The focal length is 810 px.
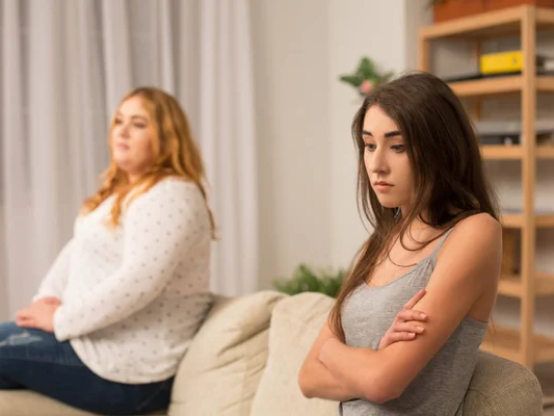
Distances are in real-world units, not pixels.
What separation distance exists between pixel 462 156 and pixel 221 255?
9.20ft

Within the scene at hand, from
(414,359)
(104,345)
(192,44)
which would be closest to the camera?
(414,359)

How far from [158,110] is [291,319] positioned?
2.63ft

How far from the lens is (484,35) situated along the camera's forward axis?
3.78 metres

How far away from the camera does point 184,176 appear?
92.0 inches

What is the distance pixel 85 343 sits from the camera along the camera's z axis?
2.24m

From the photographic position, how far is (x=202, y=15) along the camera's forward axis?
3933 millimetres

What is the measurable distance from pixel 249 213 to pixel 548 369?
5.21 ft

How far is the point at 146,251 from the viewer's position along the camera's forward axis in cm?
217

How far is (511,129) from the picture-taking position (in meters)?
3.28

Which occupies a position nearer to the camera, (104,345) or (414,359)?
(414,359)

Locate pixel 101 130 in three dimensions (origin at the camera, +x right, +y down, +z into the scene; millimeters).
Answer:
(-790, -348, 3652)

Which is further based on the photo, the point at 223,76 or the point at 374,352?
the point at 223,76

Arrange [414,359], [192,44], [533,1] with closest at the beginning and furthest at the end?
[414,359] → [533,1] → [192,44]

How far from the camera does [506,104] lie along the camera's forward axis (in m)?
3.74

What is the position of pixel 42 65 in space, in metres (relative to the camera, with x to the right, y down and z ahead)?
(-1.00, -0.61, 3.46)

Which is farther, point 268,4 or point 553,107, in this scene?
point 268,4

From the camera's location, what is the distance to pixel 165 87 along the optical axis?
149 inches

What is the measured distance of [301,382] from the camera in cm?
148

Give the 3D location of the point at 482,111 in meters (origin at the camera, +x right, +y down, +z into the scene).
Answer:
(0.97, -0.45, 3.82)

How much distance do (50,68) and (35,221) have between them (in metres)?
0.66

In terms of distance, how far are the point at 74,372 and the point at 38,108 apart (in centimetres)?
159

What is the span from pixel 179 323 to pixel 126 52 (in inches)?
69.3
